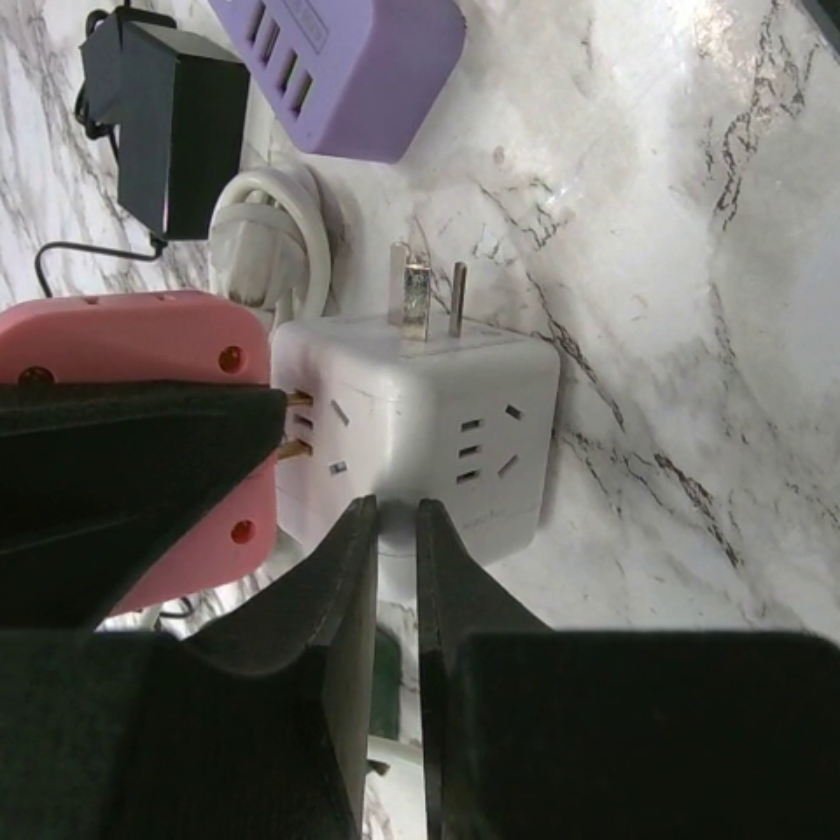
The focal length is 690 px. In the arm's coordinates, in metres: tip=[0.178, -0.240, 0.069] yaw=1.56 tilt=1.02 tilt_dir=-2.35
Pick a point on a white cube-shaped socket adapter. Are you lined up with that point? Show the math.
White cube-shaped socket adapter: pixel (443, 419)
Where the gripper would land if it went straight down: (491, 488)
Gap right in the image ~ 0.004 m
Gap up in the image ~ 0.021 m
Image right, in the arm's axes = (cos(yaw), sin(yaw)) = (cos(1.56), sin(1.56)) = (0.011, 1.000)
Image up, in the arm's axes = (-sin(yaw), cos(yaw)) = (-1.000, 0.011)
Move = gap right * image right + gap up * image up = 0.004 * (0.011, 1.000) + 0.021 * (-1.000, 0.011) = (-0.021, 0.004) m
New position = tip + move = (0.178, -0.240) + (-0.021, 0.004) = (0.157, -0.236) m
Distance to move = sqrt((-0.021)**2 + 0.004**2) = 0.021 m
Lined up (within 0.02 m)? 0.021 >= 0.02, so no
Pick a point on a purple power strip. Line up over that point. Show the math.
Purple power strip: pixel (349, 70)
Where the gripper would land if it went straight down: (491, 488)
Gap right in the image ~ -0.045 m
Gap up in the image ~ 0.101 m
Image right, in the arm's axes = (cos(yaw), sin(yaw)) = (cos(1.56), sin(1.56)) = (0.011, 1.000)
Image up, in the arm's axes = (-sin(yaw), cos(yaw)) = (-1.000, 0.011)
Move = gap right * image right + gap up * image up = -0.045 * (0.011, 1.000) + 0.101 * (-1.000, 0.011) = (-0.101, -0.044) m
New position = tip + move = (0.178, -0.240) + (-0.101, -0.044) = (0.077, -0.284) m
Distance to move = sqrt((-0.101)**2 + (-0.044)**2) = 0.110 m
Lined up before the move (within 0.02 m)? 0.110 >= 0.02, so no
